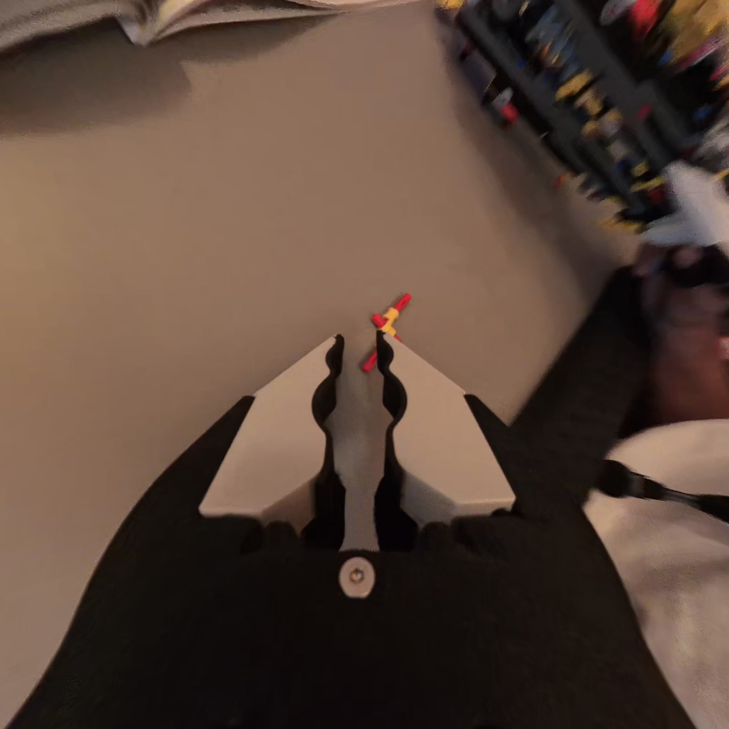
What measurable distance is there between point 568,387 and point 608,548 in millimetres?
154

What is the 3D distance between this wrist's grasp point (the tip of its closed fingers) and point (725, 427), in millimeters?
423

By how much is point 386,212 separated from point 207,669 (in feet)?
0.661

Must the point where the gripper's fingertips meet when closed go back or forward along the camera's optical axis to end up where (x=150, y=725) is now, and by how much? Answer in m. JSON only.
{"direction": "back", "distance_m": 0.116}

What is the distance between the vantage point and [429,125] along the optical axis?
21.2 cm

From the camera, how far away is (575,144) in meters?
0.231

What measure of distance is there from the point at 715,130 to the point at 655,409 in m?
0.330

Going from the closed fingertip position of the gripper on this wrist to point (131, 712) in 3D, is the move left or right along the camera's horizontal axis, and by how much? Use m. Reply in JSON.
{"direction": "left", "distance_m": 0.028}

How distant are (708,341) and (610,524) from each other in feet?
0.689

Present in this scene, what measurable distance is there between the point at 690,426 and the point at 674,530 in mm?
135

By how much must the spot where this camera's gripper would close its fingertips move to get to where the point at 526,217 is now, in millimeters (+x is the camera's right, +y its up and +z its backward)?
(142, 114, -115)

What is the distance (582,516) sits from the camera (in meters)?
0.063

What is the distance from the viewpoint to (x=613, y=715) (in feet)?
0.123

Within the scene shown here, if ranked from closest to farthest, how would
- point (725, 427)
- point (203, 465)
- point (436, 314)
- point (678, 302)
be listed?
point (203, 465) < point (436, 314) < point (678, 302) < point (725, 427)

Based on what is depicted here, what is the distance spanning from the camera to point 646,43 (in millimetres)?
161

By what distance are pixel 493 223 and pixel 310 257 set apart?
0.164 metres

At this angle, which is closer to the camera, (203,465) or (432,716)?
(432,716)

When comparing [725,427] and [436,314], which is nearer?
[436,314]

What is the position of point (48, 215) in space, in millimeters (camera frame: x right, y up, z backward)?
(-112, 53, -108)

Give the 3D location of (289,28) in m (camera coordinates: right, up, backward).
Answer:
(-0.040, 0.176, -0.160)

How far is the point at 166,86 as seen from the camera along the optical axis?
0.129 m

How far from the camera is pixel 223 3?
13.7 centimetres

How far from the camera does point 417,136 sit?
20.5 cm

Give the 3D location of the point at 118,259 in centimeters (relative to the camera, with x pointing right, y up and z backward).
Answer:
(-9.5, 4.0, -11.8)

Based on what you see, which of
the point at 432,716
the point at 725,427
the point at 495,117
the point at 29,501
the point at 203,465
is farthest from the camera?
the point at 725,427

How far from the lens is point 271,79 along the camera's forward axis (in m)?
0.154

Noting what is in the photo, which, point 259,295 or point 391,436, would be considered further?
point 259,295
